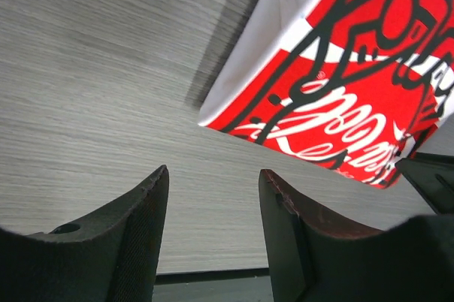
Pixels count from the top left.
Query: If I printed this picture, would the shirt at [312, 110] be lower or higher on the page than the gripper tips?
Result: Higher
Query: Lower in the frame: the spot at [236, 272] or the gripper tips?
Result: The spot at [236, 272]
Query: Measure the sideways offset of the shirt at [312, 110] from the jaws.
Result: 7.1 centimeters right
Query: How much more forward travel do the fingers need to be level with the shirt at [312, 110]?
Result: Approx. 7.3 centimeters
